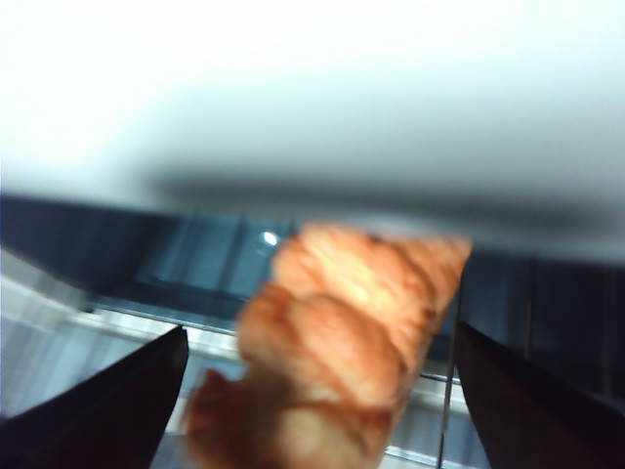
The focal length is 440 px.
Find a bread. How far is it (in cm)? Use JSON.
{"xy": [337, 332], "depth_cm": 12.0}
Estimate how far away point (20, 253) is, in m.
0.202
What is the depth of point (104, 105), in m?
0.089
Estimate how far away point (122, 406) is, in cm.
8.9
